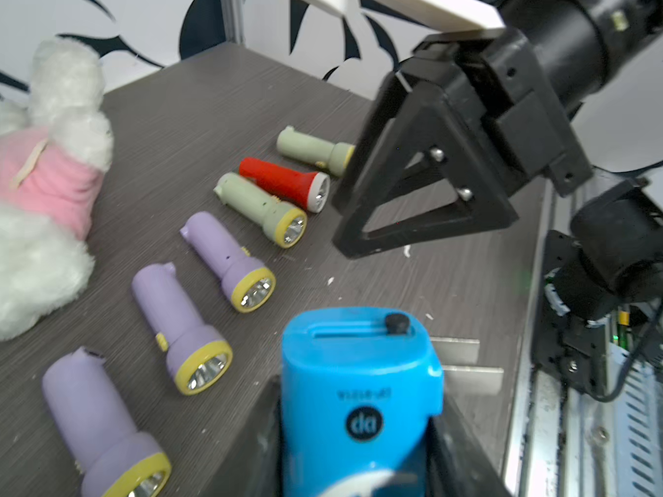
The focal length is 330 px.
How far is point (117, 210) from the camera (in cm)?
40.1
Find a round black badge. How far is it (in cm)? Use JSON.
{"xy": [363, 421], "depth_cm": 6.8}
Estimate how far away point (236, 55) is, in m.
0.722
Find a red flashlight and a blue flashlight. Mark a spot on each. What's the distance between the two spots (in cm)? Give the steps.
Red flashlight: at (304, 188), depth: about 40.9 cm
Blue flashlight: at (363, 374), depth: about 6.7 cm
Offset in the image plane: about 7.9 cm
Depth offset = 40.9 - 6.7 = 34.2 cm
Total distance = sqrt(offset in the image plane^2 + depth offset^2) = sqrt(7.9^2 + 34.2^2) = 35.1 cm
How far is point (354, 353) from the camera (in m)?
0.072
